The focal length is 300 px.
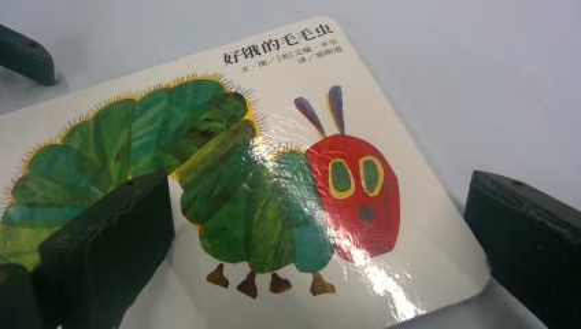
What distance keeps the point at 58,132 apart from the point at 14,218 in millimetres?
36

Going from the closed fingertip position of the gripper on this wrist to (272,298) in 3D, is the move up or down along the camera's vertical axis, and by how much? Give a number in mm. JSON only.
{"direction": "down", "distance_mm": 31}

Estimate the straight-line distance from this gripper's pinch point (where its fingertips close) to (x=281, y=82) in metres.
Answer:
0.04

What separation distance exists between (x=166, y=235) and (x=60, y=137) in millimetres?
69

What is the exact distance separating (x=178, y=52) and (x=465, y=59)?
14.0 centimetres

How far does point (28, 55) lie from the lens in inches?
5.88

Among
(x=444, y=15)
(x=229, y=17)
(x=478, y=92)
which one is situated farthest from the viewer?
(x=229, y=17)

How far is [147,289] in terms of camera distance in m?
0.09

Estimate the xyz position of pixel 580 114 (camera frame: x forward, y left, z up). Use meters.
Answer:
(0.107, -0.105, 0.018)

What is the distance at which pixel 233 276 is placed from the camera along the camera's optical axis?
0.283 ft

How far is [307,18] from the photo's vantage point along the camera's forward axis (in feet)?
0.51

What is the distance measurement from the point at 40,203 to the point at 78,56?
11.5 centimetres

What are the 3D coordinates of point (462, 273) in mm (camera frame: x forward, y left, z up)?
(88, -51, -32)

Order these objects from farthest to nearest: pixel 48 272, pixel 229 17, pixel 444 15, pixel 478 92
pixel 229 17 > pixel 444 15 > pixel 478 92 > pixel 48 272

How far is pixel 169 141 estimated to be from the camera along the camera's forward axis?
4.26 inches

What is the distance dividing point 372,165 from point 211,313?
0.07 metres

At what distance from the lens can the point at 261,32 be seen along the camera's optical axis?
0.16 meters

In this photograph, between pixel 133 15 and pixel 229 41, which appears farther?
pixel 133 15

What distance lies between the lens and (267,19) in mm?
161

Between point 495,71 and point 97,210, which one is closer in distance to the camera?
point 97,210

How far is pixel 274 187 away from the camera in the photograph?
95 mm

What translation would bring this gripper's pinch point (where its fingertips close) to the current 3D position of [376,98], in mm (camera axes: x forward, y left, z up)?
(10, -27, 34)

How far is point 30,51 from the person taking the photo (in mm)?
147

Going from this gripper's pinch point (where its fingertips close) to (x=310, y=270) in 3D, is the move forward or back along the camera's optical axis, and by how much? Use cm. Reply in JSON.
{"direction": "back", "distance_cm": 2.8}

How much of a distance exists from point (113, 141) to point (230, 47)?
0.07 metres

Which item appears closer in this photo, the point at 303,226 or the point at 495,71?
the point at 303,226

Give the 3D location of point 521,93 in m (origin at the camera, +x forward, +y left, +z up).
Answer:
(0.115, -0.090, 0.027)
